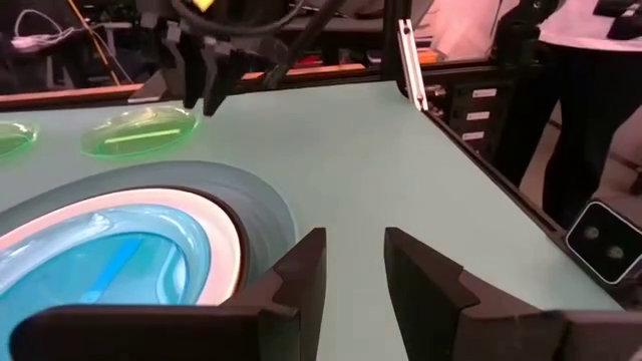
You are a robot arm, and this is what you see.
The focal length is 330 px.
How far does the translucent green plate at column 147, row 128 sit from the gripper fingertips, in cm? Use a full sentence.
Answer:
The translucent green plate at column 147, row 128 lies roughly 44.4 centimeters from the fingertips.
